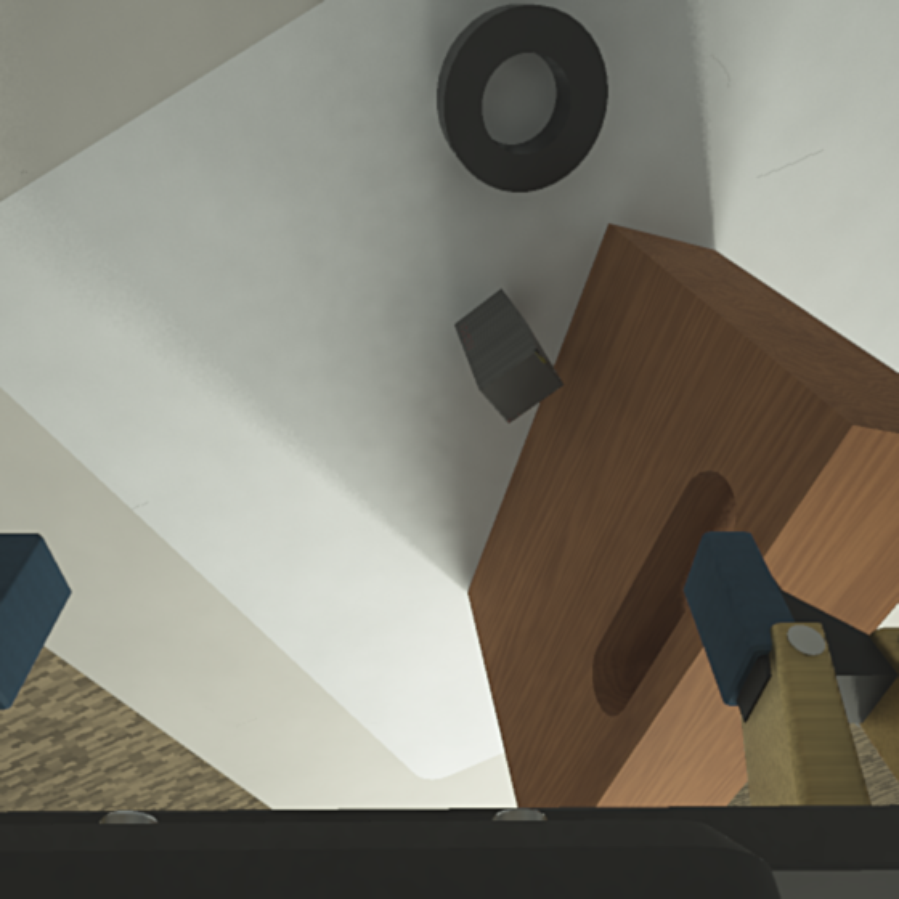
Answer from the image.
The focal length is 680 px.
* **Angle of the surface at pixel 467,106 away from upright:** 90°
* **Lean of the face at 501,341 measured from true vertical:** 0°
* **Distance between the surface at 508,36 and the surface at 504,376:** 113 millimeters
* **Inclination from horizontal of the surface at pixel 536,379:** 0°
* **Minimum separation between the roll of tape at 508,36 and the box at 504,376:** 44 millimeters
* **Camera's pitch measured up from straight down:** 35°
